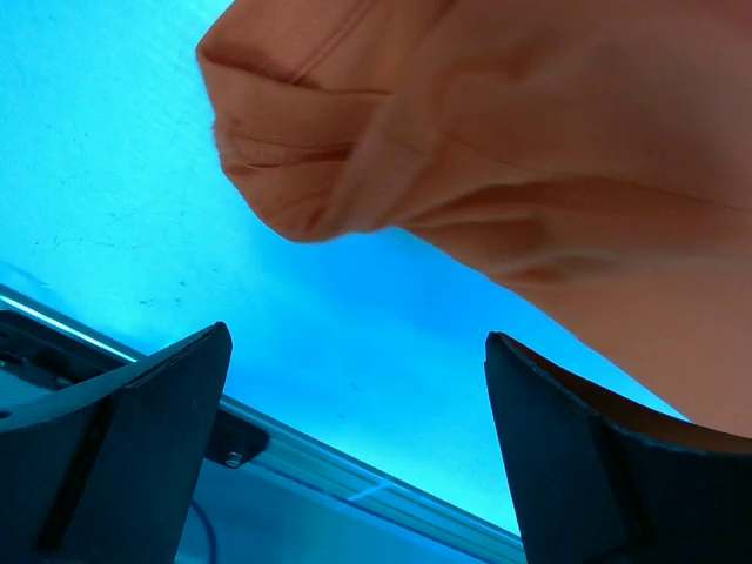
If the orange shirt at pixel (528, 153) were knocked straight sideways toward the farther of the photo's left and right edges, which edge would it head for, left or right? Left.
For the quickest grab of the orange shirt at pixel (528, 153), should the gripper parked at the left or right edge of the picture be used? Right.
